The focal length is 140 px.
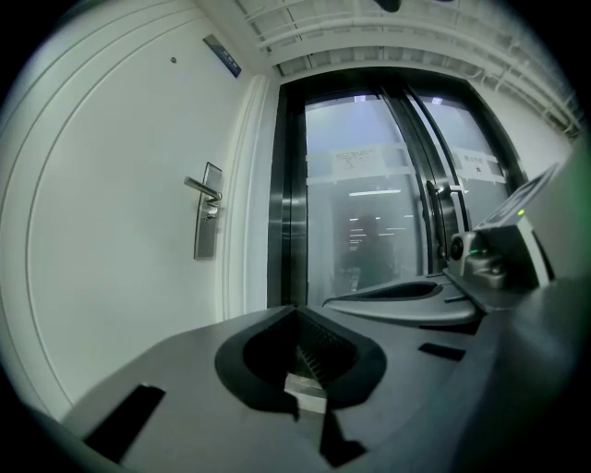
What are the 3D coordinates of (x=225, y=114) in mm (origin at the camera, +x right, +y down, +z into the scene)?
(-309, -536, 458)

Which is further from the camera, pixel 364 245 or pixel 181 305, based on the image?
pixel 364 245

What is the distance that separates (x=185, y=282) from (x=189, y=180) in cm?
28.6

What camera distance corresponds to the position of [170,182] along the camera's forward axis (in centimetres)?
29.8

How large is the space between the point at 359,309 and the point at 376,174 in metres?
0.85

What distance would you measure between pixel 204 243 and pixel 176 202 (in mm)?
150

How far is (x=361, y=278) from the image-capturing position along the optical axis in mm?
666

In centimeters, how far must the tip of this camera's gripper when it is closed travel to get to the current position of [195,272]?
41.7

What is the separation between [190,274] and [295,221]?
60.4cm

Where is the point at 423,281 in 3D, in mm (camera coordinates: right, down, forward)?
(102, 37, 86)

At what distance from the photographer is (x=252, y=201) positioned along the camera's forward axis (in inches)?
23.33

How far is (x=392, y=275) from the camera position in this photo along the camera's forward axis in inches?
24.05

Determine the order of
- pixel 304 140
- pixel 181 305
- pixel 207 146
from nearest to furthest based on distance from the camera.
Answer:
pixel 181 305, pixel 207 146, pixel 304 140

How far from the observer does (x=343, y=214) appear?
2.430 ft

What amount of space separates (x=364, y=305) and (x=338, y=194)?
76.6cm

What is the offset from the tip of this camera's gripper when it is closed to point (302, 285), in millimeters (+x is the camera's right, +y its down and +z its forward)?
(28, 226, 653)

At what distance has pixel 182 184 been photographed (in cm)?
33.4

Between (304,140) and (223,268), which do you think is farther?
(304,140)

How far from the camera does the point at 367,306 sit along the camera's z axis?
0.250 feet

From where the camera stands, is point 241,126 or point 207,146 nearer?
point 207,146

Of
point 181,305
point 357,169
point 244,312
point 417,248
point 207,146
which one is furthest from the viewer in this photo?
point 357,169

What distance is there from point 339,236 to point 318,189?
310 mm

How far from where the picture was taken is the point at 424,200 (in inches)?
22.12

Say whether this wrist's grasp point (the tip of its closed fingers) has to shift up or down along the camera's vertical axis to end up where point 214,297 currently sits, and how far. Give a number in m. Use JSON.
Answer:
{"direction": "down", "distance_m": 0.165}

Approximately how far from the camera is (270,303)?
26.77 inches

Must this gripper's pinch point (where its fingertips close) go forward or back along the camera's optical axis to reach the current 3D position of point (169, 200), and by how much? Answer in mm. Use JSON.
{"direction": "forward", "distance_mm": 190}

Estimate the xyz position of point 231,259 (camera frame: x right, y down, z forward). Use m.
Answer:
(-0.233, 0.085, 0.472)
